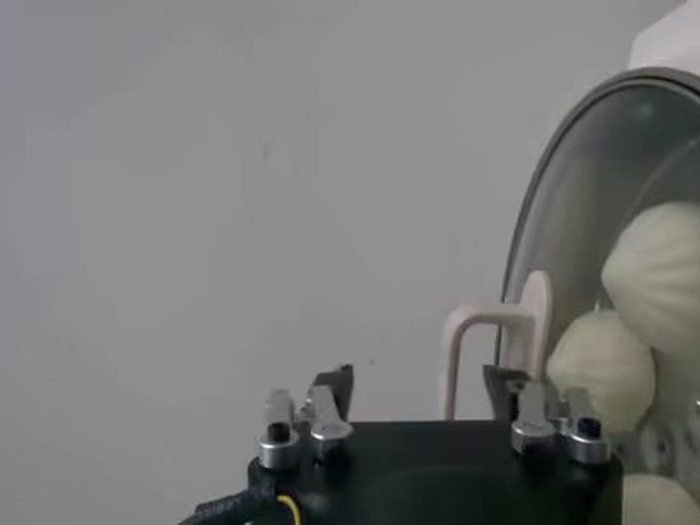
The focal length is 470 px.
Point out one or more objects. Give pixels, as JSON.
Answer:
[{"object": "cream loop handle", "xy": [538, 303]}]

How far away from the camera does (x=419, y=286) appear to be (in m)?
0.52

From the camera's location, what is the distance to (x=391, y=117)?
1.674 ft

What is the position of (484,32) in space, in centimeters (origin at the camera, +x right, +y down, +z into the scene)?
(14.6, -25.0, 50.2)

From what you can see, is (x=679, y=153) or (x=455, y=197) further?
(x=455, y=197)

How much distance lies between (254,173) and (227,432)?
11.50 inches

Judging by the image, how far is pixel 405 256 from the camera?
20.39 inches

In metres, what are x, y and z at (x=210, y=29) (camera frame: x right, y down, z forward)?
(-0.149, -0.250, 0.521)

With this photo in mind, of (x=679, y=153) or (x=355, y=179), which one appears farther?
(x=355, y=179)

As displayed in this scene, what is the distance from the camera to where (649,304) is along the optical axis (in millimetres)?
201

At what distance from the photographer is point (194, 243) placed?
1.748 feet

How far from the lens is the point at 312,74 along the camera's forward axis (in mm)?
513

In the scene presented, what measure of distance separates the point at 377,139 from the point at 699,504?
41.8cm

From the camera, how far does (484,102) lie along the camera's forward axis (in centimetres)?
50.5

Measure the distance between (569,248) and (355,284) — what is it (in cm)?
25.9

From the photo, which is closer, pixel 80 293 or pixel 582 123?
pixel 582 123

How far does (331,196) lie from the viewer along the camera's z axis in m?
0.52

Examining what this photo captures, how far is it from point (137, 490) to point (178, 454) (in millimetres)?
65
